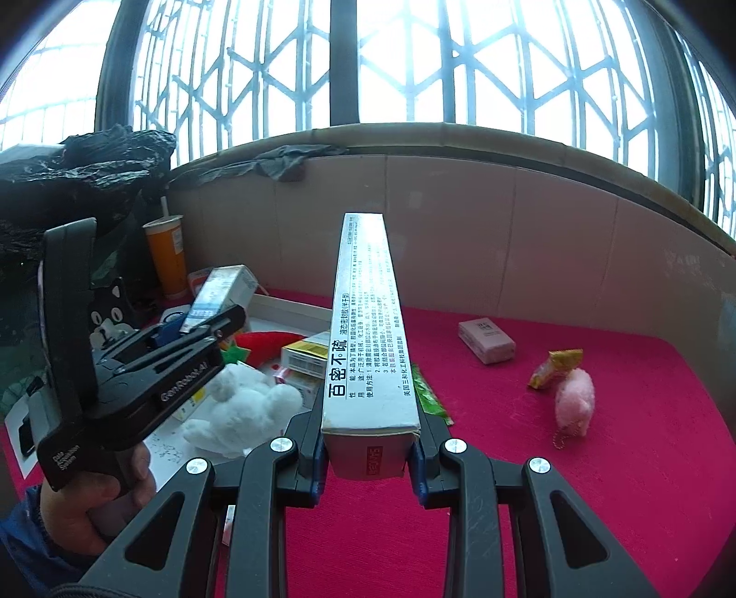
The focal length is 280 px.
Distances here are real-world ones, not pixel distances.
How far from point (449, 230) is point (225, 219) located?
412 millimetres

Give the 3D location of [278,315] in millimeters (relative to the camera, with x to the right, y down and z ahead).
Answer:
(-125, -3, 412)

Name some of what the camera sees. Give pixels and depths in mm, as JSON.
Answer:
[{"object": "long grey-and-white sealant box", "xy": [368, 331], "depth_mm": 104}]

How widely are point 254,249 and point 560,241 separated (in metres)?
0.531

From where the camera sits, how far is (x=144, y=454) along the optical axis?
9.7 cm

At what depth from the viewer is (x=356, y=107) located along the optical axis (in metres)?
0.432

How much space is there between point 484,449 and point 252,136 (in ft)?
2.649

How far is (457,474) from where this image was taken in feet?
0.225

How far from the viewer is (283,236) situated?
0.472 m

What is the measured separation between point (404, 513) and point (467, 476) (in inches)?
6.18

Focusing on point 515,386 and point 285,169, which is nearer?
point 515,386

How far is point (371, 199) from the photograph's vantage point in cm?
40.5

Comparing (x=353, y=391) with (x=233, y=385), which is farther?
(x=233, y=385)

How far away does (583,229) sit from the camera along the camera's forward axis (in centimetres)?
32.5

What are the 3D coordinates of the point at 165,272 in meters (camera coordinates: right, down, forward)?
(-0.391, -0.090, 0.462)

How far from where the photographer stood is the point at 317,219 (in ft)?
1.451

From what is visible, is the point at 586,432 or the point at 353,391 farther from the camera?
the point at 586,432

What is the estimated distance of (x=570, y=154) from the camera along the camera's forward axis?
306 millimetres
